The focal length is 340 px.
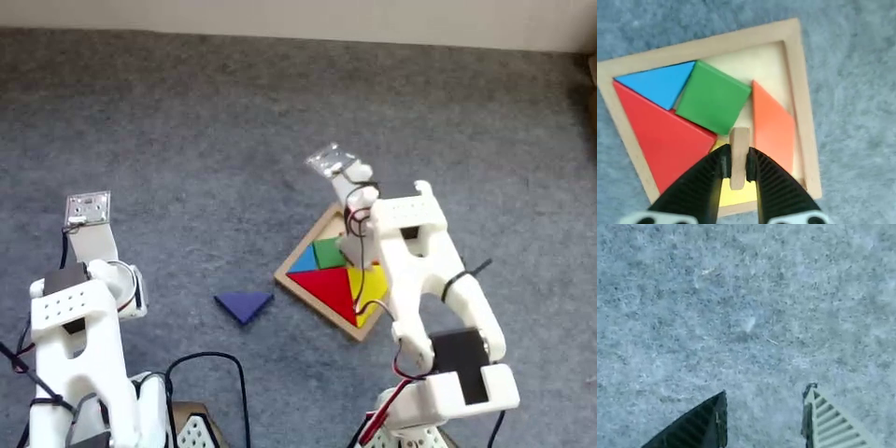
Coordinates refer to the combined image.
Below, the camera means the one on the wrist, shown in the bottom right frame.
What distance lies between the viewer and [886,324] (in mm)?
132

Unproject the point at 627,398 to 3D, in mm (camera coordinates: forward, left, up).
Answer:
(144, 50, -26)

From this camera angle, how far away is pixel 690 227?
12.8cm

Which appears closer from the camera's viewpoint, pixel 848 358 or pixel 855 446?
pixel 855 446

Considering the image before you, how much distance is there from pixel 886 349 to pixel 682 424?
82mm

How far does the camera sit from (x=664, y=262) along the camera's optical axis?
5.17 inches

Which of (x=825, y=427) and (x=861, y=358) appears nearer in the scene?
(x=825, y=427)

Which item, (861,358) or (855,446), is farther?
(861,358)

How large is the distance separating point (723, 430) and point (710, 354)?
0.030 meters

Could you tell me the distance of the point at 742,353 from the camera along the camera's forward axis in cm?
13.7

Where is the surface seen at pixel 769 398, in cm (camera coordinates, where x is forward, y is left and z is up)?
(14.0, -1.0, -2.6)

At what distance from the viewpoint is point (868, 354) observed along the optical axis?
0.134 metres

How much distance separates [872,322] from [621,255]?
0.098 m

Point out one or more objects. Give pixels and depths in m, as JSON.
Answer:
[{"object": "grey worktop", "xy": [731, 283], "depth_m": 0.131}]

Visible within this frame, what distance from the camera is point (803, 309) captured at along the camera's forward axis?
132mm

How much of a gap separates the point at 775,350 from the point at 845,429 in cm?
4.5

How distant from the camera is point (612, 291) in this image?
0.442ft

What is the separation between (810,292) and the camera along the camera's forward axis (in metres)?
0.131
